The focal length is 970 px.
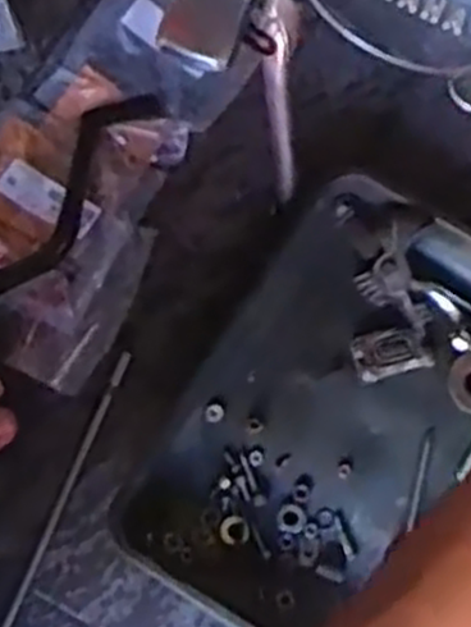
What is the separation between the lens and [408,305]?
766 mm

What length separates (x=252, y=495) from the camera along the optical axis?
736mm

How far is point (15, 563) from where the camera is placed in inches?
28.37

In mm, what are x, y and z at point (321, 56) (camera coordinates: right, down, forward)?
(76, -225, 858)

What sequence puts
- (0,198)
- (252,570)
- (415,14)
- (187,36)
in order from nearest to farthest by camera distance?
(415,14), (187,36), (252,570), (0,198)

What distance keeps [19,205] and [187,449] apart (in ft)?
0.80

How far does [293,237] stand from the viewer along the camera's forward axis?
2.537ft

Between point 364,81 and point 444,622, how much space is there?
633mm

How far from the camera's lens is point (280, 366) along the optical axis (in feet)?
2.52

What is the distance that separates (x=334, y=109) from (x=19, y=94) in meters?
0.27

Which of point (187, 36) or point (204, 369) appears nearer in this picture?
point (187, 36)

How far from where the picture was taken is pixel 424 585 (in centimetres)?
30.1

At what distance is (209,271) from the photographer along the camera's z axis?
30.92 inches

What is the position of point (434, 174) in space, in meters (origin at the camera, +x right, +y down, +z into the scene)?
(0.171, -0.119, 0.834)

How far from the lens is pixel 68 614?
71.1 cm

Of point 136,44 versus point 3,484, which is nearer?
point 3,484

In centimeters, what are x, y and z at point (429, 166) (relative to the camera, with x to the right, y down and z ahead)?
(16.7, -12.6, 83.7)

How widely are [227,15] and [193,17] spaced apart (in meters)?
0.02

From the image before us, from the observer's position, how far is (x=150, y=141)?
2.680ft

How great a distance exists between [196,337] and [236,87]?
9.19 inches

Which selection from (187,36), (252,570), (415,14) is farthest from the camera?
(252,570)

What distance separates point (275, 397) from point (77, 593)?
0.21m

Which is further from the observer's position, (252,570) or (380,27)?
(252,570)
